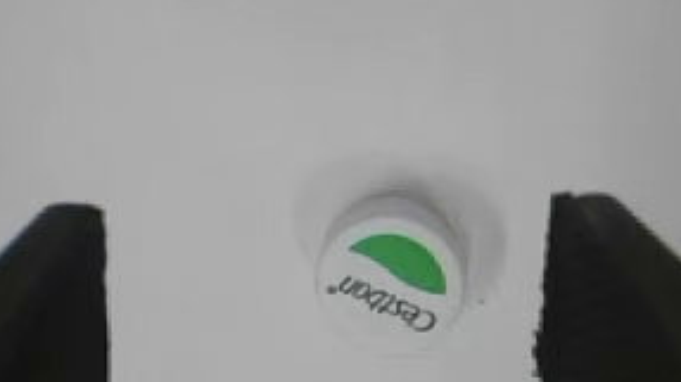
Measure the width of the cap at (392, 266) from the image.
30 mm

